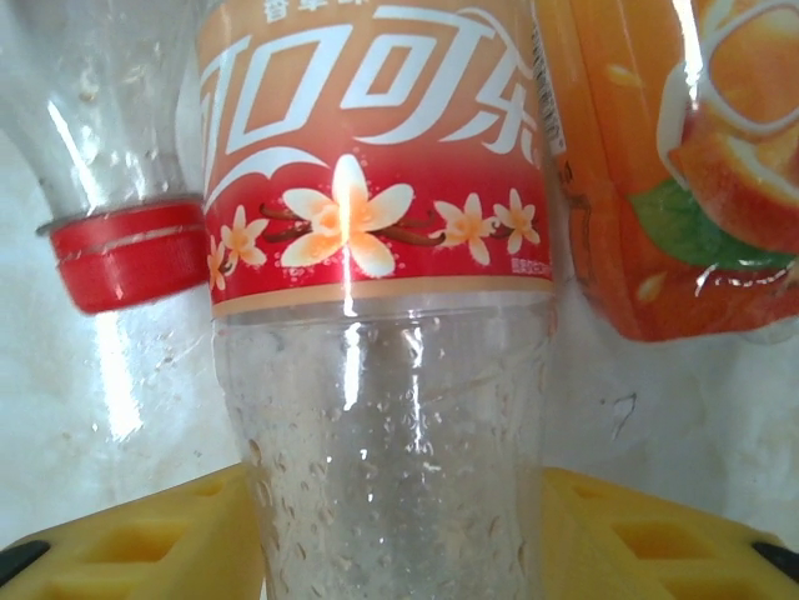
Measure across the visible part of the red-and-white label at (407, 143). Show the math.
Real span ≈ 5.2 cm
Edges: (205, 158), (540, 134)
Span in pixels = √((540 - 205)² + (158 - 134)²) = 336 px
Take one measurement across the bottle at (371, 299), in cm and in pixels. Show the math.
Real span ≈ 5.1 cm
Edges: (213, 307), (549, 291)
Span in pixels = √((549 - 213)² + (307 - 291)²) = 336 px
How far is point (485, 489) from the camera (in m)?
0.071
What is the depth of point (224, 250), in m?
0.071
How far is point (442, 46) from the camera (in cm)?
6.4
